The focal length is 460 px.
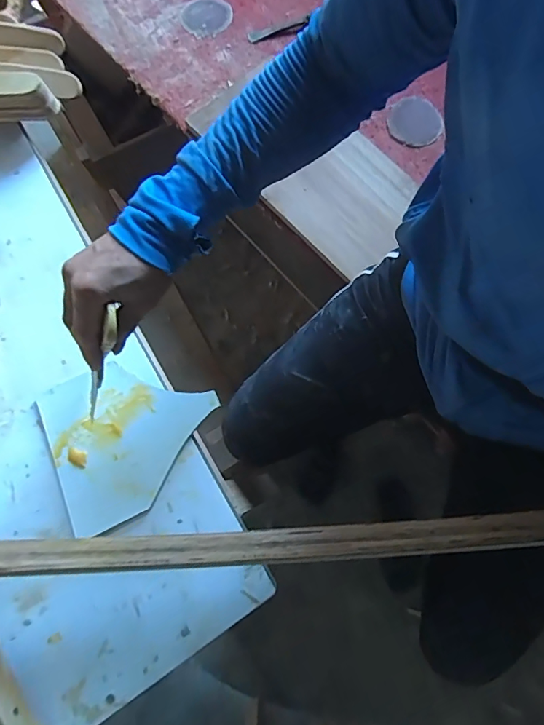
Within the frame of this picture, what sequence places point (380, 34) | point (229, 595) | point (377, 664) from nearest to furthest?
point (380, 34)
point (229, 595)
point (377, 664)

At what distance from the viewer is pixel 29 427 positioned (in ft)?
2.021

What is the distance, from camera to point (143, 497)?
565 millimetres

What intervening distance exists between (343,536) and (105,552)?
213 mm

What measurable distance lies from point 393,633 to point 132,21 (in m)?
1.514

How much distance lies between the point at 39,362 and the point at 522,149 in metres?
0.602

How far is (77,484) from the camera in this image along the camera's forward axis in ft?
1.903

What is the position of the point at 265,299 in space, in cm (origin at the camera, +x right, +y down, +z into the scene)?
(-0.8, -20.9, 142.8)

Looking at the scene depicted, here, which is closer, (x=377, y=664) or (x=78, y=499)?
(x=78, y=499)

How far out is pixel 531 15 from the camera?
0.524ft

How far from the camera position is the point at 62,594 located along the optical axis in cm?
57.7

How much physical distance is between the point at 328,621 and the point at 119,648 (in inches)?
33.78

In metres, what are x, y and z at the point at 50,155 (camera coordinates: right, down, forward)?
(-0.741, -0.724, 1.604)

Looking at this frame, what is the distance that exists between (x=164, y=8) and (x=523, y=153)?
0.913m

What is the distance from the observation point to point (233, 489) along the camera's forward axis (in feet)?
2.160

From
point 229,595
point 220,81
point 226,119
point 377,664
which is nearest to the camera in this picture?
point 226,119

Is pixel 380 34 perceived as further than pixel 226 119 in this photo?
No

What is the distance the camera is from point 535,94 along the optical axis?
174 millimetres

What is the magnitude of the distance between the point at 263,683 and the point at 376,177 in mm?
1224

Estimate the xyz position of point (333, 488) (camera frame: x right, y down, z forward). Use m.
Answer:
(0.168, 0.309, 1.188)

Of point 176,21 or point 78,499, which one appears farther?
point 176,21

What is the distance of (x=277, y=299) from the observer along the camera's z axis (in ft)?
4.671

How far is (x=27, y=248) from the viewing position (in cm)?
66.3
